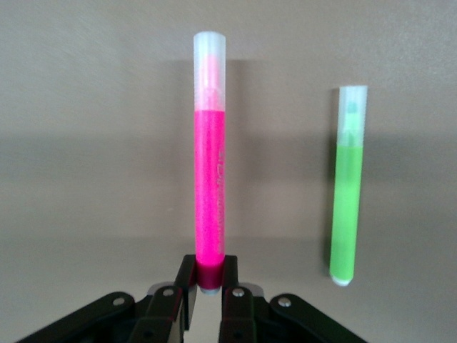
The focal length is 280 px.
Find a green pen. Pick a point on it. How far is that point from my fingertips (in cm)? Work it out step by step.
Where the fingertips would meet: pixel (212, 273), depth ≈ 16.4 cm
Green pen: pixel (348, 186), depth ≈ 17.1 cm
Ahead = object depth - fingertip depth = 17.1 - 16.4 = 0.7 cm
Right of the fingertips ≈ 8.4 cm
Down from the fingertips ≈ -5.1 cm
Distance = sqrt(ahead^2 + right^2 + down^2) = sqrt(0.7^2 + 8.4^2 + (-5.1)^2) = 9.9 cm
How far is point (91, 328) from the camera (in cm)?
9.6
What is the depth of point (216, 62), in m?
0.12
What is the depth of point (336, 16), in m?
0.15
